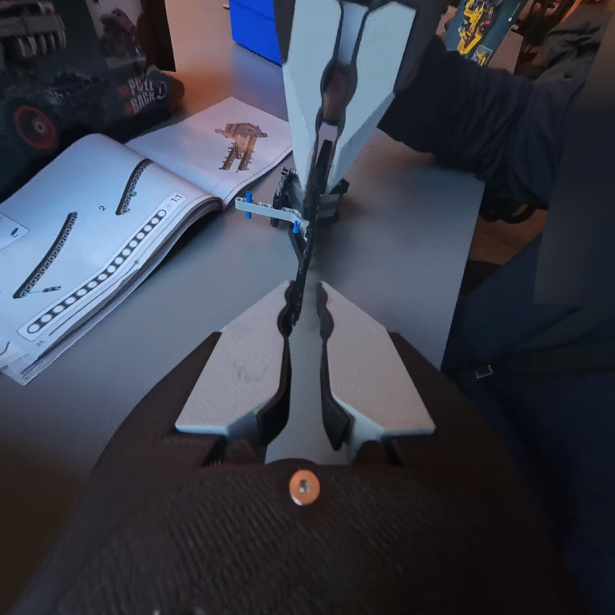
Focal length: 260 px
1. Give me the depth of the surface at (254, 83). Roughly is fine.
Roughly 40 centimeters.
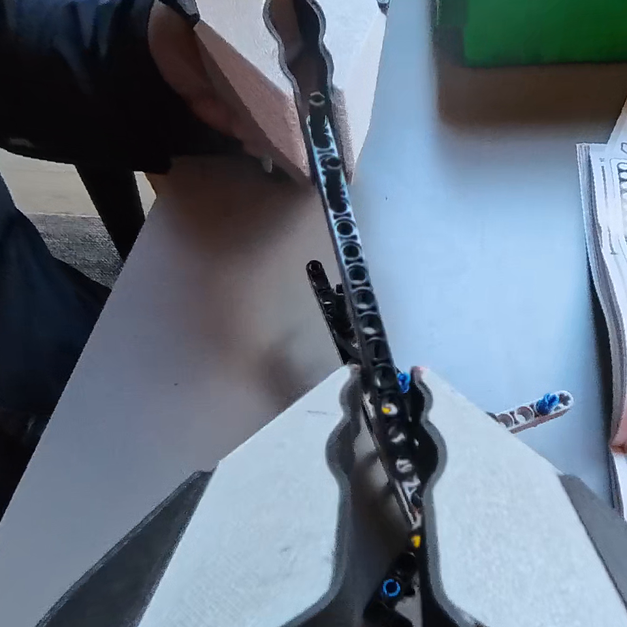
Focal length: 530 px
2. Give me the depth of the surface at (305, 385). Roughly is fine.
Roughly 24 centimeters.
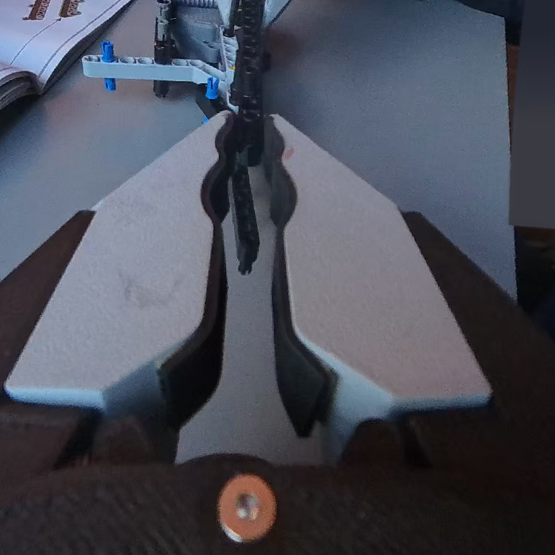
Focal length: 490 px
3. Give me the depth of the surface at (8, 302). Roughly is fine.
Roughly 8 centimeters.
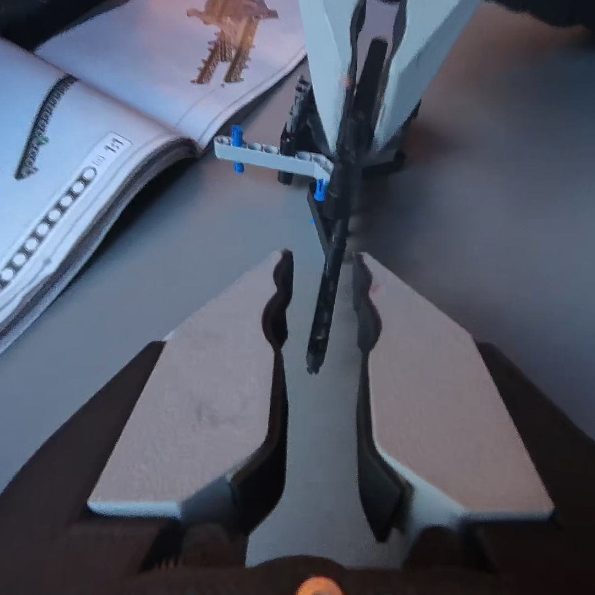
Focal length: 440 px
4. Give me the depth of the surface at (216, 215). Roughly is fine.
Roughly 23 centimeters.
